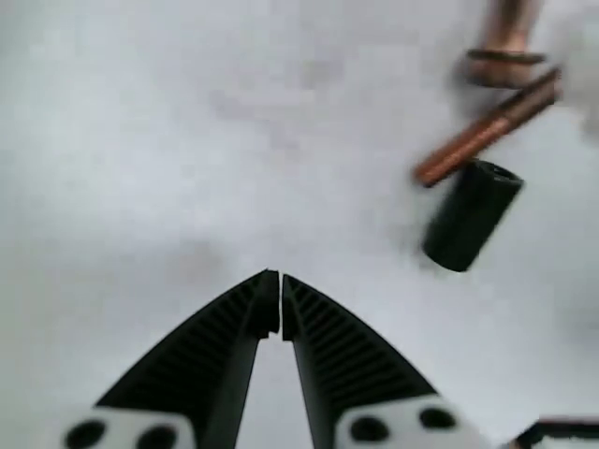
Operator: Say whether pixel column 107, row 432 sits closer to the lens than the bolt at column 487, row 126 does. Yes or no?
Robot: Yes.
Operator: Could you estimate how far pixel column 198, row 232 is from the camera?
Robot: Around 15.2cm.
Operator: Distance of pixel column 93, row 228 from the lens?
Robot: Around 14.9cm.
